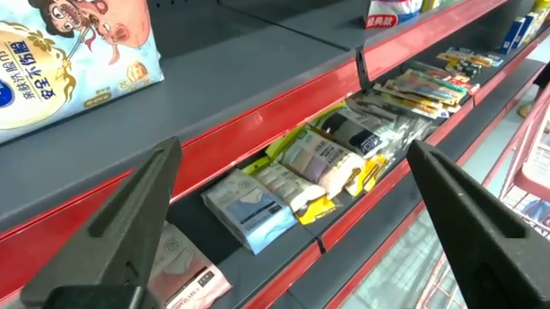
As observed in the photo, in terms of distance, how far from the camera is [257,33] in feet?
1.398

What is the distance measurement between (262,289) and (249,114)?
42.3cm

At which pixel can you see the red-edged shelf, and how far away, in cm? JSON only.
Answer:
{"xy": [257, 85], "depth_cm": 30.3}

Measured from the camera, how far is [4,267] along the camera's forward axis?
0.194 metres

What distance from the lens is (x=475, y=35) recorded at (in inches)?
57.39

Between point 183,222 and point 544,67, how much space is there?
2.503m

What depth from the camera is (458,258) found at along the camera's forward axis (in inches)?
3.80

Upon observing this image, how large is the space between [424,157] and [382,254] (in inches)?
42.31

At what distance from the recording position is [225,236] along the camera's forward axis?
65.2cm

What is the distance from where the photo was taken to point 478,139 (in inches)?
58.06

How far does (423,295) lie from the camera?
3.294 feet

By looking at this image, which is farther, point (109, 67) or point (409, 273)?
point (409, 273)

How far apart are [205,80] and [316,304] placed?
0.832 m

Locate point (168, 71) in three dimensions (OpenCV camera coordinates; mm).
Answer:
(-123, -95, 337)

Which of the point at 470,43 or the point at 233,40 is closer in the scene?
the point at 233,40

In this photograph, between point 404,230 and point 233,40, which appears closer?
point 233,40

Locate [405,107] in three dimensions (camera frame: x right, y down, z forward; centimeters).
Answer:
(43.2, -15.5, 99.2)

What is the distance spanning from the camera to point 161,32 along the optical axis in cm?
44.3
